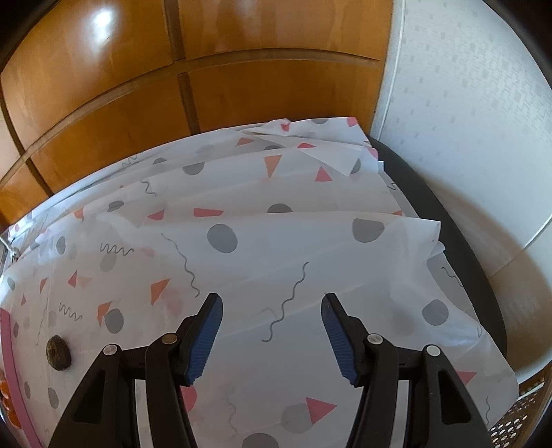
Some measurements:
Between the surface at (263, 324) and the surface at (188, 365), the distance is 12.4 centimeters.
The depth at the surface at (227, 142) is 32.5 centimeters.
In camera coordinates, the surface at (403, 297) has a depth of 17.0 centimeters.
